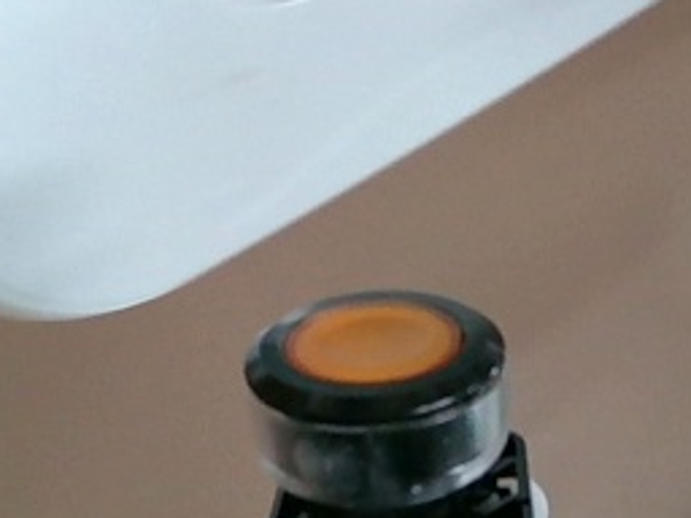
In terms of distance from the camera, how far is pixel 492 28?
0.37 meters

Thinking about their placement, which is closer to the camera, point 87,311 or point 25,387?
point 87,311

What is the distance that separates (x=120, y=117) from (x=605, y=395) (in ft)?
1.73

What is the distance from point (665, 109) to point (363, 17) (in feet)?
1.22

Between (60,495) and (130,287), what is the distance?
9.51 inches

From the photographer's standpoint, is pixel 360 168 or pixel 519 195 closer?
pixel 360 168

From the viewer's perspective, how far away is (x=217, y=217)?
1.112 feet

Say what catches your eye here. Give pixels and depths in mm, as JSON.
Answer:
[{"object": "switch", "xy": [373, 397], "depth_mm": 134}]

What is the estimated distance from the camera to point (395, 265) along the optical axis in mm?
590

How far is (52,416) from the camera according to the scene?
0.52 meters

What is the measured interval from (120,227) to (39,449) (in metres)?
0.23

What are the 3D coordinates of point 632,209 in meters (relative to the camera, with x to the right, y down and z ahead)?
(0.191, -0.033, 0.678)

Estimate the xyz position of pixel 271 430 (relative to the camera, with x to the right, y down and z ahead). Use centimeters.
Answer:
(-0.9, 2.2, 13.7)

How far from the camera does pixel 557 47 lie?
0.39 m

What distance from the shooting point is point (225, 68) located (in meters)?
0.32

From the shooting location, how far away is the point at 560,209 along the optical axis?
64.0cm

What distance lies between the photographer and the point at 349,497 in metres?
0.13

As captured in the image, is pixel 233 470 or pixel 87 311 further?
pixel 233 470
